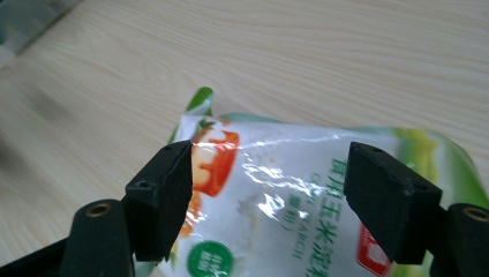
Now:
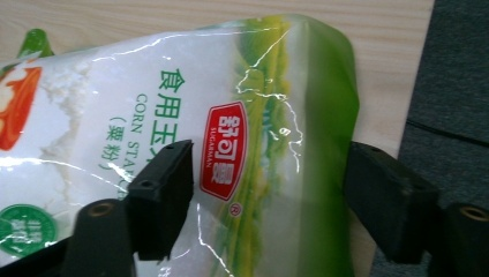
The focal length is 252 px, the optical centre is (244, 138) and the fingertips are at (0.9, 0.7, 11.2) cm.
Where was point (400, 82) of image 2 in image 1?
out of view
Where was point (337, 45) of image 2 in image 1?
[470, 168]
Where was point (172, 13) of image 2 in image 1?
[305, 89]
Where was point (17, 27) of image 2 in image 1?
[162, 67]
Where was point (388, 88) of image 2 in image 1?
out of view
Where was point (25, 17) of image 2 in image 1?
[169, 60]
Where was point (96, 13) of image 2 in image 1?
[234, 71]
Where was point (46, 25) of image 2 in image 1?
[187, 71]
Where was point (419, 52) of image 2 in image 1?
out of view
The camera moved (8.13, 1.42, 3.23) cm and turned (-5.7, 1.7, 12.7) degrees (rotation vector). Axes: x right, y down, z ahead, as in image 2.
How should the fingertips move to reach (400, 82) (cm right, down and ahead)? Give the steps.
Same point in image 1: out of view, so can't triangulate
Depth ≈ 12.5 cm
Right of the camera ≈ 7.9 cm
Down from the camera ≈ -2.8 cm
Offset = (right, down, depth) - fingertips = (7.9, -2.8, 12.5) - (0.9, 0.7, 11.2) = (7.0, -3.5, 1.3) cm
Between the fingers? no
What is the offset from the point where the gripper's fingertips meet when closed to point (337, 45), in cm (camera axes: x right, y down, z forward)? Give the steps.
Same point in image 1: (470, 168)
Lens distortion: small
With the camera's turn undone = (470, 168) rotated by (5.7, -1.7, -12.7) degrees = (456, 94)
Disparity in x = 456 - 337 = 119 px
Pixels from centre = 456 - 244 = 212 px
Depth = (focal length * move right - pixels from centre * move ahead) / disparity = (252 * 8.13 - 212 * 3.23) / 119 = (2048.76 - 684.76) / 119 = 1364 / 119 = 11.5 cm
Right of the camera = (x - centre x) * depth / focal length = (337 - 244) * 11.5 / 252 = 4.2 cm
Down from the camera = (y - centre y) * depth / focal length = (45 - 138) * 11.5 / 252 = -4.2 cm
Offset = (right, down, depth) - fingertips = (4.2, -4.2, 11.5) - (0.9, 0.7, 11.2) = (3.3, -4.9, 0.3) cm
Between the fingers? no
